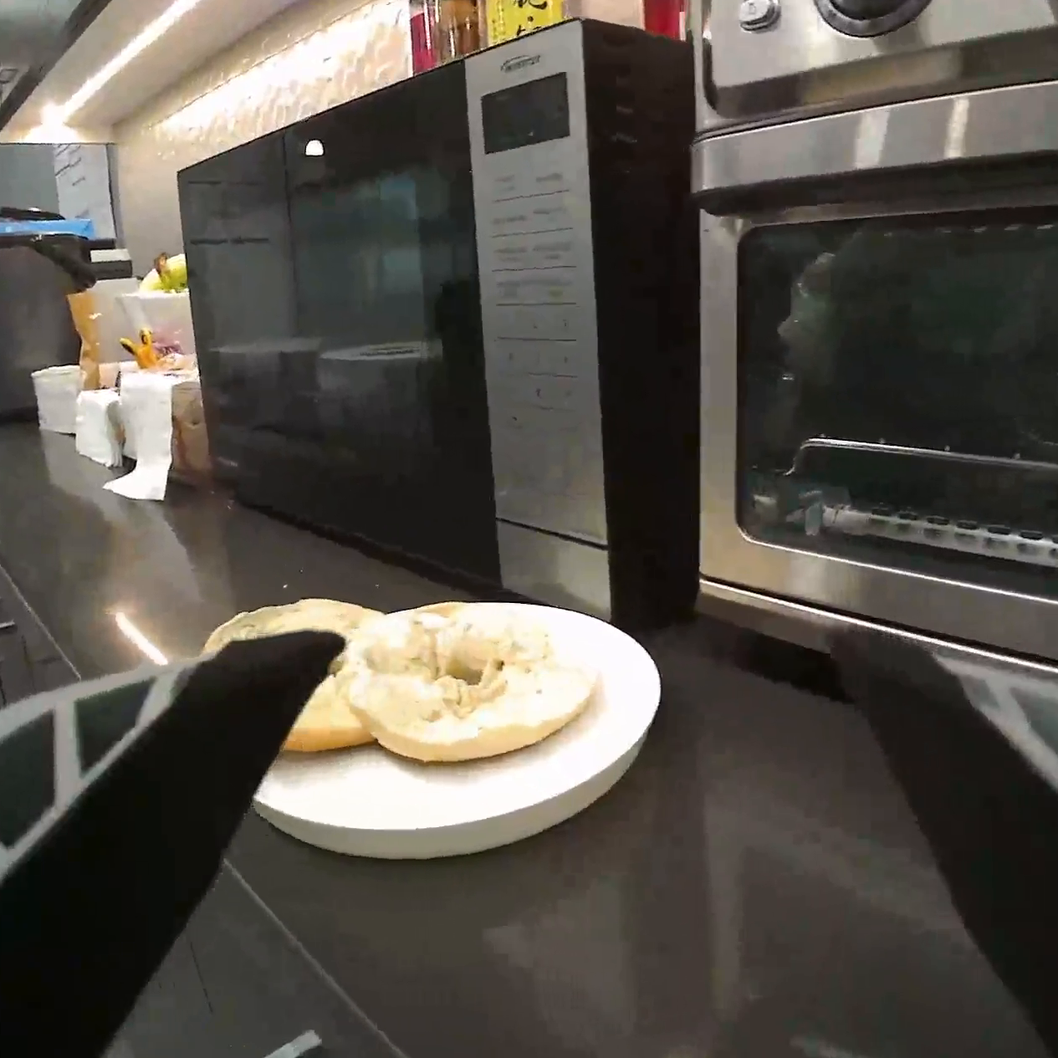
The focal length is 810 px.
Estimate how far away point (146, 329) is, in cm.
119.2
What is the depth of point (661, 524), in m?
0.416
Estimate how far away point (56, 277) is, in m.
1.378
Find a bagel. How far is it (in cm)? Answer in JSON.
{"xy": [452, 680], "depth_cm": 33.0}
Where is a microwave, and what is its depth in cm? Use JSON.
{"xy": [444, 282], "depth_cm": 45.5}
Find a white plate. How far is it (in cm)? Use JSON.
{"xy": [362, 800], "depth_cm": 28.5}
